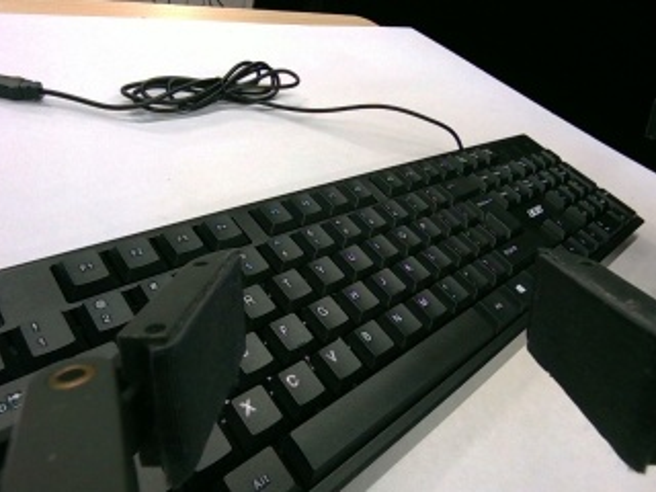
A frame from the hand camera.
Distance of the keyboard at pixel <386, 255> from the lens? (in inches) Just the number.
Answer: 8.6
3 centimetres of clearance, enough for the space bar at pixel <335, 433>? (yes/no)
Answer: yes
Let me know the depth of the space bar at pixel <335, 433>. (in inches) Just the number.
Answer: 5.9
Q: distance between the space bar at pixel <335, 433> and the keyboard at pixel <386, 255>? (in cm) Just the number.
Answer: 9.3
